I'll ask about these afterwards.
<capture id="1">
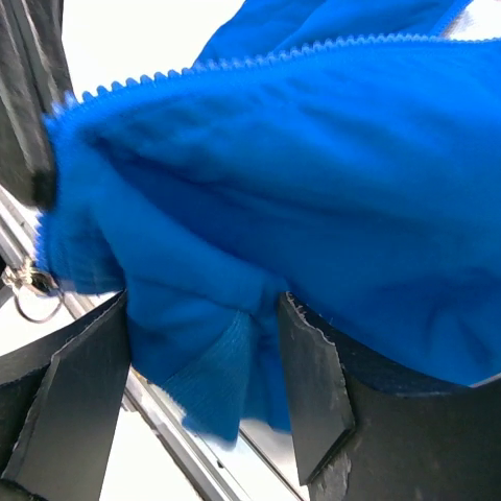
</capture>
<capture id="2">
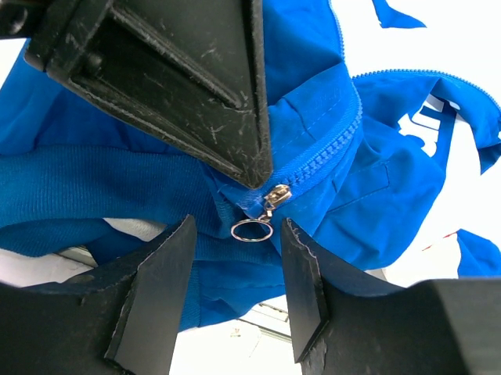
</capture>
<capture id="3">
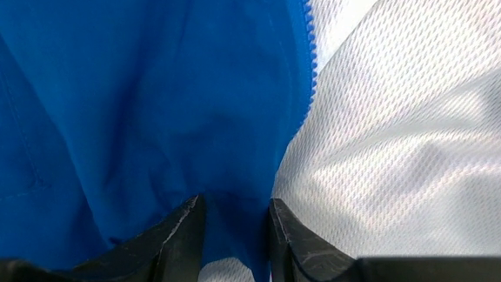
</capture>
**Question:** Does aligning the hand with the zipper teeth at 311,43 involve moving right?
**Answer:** yes

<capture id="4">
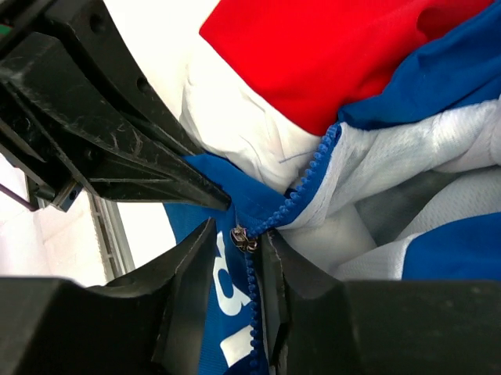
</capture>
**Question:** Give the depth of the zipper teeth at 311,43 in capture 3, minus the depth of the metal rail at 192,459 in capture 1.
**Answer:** -11.7 cm

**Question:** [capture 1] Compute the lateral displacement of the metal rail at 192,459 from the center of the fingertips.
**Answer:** 1.2 cm left

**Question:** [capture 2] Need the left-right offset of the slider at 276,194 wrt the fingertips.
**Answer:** 1.7 cm right

